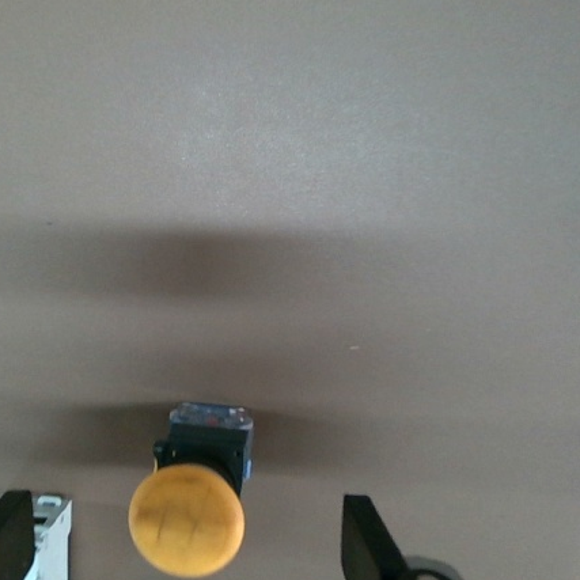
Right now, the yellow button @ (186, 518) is 1 centimetre from the gripper tips.
